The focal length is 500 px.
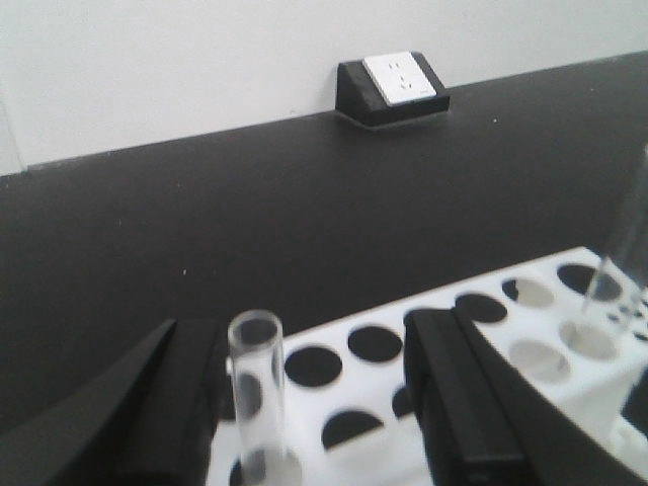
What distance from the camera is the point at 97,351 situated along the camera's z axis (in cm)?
32.7

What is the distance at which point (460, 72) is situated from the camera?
84.6 cm

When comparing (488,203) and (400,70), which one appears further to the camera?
(400,70)

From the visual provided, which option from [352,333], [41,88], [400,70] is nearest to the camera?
[352,333]

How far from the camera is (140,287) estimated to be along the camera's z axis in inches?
15.14

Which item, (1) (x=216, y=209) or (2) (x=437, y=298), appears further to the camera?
(1) (x=216, y=209)

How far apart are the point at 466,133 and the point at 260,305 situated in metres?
0.428

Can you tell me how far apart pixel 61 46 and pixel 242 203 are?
25.5cm

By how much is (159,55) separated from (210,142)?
11.6 centimetres

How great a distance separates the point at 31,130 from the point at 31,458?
570mm

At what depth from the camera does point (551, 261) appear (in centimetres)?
26.2

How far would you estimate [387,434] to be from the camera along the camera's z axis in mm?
174

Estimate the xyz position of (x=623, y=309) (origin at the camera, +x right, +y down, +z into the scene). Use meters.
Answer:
(0.124, 0.036, 0.202)

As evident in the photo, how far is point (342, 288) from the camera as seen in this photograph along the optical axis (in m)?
0.389

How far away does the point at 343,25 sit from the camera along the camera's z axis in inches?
27.16

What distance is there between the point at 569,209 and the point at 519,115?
10.89 inches

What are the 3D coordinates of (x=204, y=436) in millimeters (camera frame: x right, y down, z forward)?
(-21, 41, 94)

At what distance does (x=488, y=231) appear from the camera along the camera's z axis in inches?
18.28

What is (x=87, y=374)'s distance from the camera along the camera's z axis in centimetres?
31.1

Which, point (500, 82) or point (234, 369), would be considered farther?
point (500, 82)

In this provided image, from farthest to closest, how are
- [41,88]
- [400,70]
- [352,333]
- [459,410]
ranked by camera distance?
[400,70], [41,88], [352,333], [459,410]

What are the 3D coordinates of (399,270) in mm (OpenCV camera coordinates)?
(70, 42, 410)

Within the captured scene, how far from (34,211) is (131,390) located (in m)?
0.461
